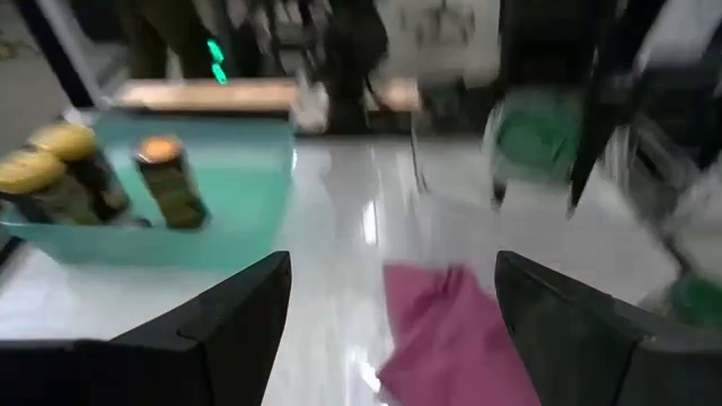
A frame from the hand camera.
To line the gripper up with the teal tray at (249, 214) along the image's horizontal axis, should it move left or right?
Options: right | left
left
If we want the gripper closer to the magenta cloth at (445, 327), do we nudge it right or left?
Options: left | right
right
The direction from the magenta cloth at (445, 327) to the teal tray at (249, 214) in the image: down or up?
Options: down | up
up
